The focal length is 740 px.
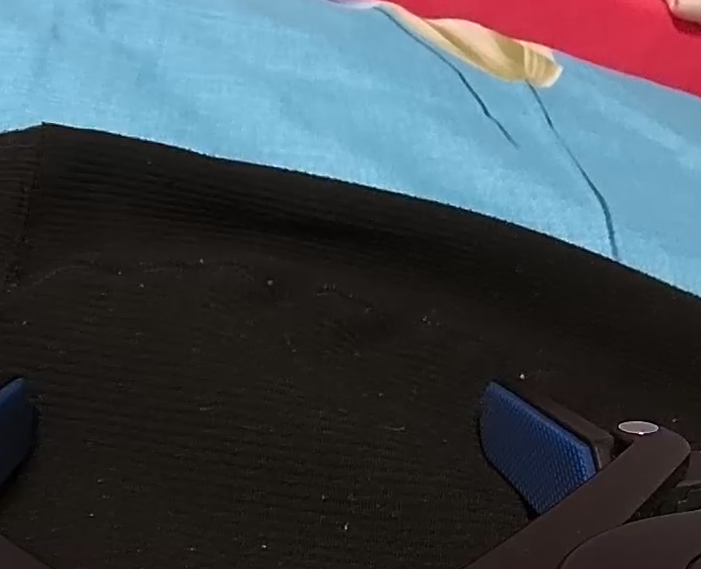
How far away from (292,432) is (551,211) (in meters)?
0.164

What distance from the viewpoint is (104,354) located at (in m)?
0.152

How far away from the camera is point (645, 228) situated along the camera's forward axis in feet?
0.946

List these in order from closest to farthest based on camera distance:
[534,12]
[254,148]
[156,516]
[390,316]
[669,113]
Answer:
1. [156,516]
2. [390,316]
3. [254,148]
4. [669,113]
5. [534,12]

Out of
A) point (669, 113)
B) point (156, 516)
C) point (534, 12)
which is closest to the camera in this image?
point (156, 516)

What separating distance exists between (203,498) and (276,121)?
16.9 centimetres

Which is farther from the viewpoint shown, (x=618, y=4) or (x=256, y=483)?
(x=618, y=4)

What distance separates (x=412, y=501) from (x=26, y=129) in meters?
0.152

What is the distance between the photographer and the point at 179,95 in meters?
0.259

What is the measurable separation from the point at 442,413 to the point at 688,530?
9.4 cm

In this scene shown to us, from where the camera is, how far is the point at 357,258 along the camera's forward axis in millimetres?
203

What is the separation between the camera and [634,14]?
2.735 feet

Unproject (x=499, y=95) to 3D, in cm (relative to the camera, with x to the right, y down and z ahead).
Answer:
(7.3, -8.9, 34.0)

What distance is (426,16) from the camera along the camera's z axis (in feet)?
2.611

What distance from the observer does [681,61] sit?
2.859 ft

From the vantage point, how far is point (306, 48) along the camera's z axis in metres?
0.315

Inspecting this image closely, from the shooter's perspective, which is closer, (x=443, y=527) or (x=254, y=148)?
(x=443, y=527)

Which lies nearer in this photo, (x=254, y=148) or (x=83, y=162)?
(x=83, y=162)

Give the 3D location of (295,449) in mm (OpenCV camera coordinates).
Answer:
(-11, 34, 147)

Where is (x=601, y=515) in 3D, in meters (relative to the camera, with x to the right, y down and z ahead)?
(0.031, 0.028, 0.083)

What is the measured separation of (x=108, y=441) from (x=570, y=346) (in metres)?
0.122

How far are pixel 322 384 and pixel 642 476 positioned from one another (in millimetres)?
86

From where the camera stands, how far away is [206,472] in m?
0.137
